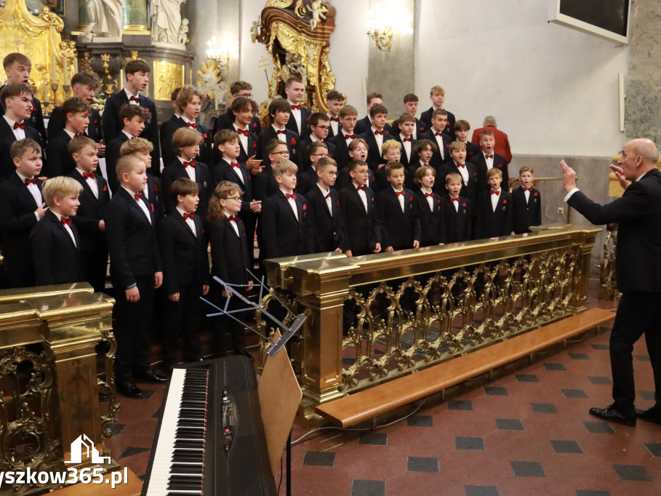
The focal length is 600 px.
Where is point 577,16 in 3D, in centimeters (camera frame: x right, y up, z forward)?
(285, 268, 692)

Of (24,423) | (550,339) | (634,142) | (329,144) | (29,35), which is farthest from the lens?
(29,35)

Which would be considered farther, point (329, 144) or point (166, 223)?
point (329, 144)

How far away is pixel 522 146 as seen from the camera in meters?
9.54

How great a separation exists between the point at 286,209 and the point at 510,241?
1.86m

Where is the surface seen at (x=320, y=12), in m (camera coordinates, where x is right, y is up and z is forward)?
(-0.20, 4.60, 11.75)

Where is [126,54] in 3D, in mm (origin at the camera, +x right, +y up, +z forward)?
(-4838, 4574, 14355)

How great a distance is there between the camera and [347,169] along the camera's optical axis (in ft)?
19.1

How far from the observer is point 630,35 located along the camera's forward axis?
797 cm

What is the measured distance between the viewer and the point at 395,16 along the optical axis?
437 inches

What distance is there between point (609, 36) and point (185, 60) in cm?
1084

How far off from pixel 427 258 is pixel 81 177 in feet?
8.22

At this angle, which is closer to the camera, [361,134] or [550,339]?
[550,339]

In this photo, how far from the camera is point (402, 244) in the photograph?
576 cm

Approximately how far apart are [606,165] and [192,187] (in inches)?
260

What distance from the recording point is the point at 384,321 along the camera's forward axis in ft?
13.6

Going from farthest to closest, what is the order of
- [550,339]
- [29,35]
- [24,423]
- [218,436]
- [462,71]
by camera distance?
[29,35]
[462,71]
[550,339]
[24,423]
[218,436]

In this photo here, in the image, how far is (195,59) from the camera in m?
16.2

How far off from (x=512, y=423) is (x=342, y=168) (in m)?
3.03

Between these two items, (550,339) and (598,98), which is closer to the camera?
(550,339)

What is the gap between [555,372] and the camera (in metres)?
4.71

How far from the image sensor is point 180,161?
479 centimetres

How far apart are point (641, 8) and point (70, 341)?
26.6 feet
